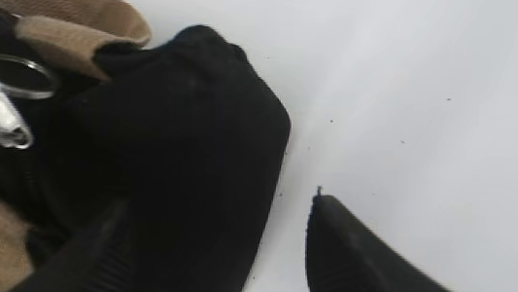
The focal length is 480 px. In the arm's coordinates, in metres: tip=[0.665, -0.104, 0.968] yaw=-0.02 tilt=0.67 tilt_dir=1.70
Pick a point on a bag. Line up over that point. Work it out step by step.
Bag: at (99, 239)
Going straight down, the gripper lands at: (249, 243)
Gap right in the image ≈ -0.022 m
Gap up in the image ≈ 0.000 m
Image right, in the arm's axes = (cos(yaw), sin(yaw)) = (cos(-0.02), sin(-0.02)) = (1.000, -0.020)
Image up, in the arm's axes = (-sin(yaw), cos(yaw)) = (0.020, 1.000)
Move = gap right × image right + gap up × image up = -0.022 × (1.000, -0.020) + 0.000 × (0.020, 1.000) = (-0.022, 0.000) m
Goal = tip + move = (0.665, -0.104) + (-0.022, 0.000) = (0.643, -0.104) m
Distance to move = √((-0.022)² + 0.000²) = 0.022 m
Lined up already (within 0.02 m)? 0.022 ≥ 0.02, so no
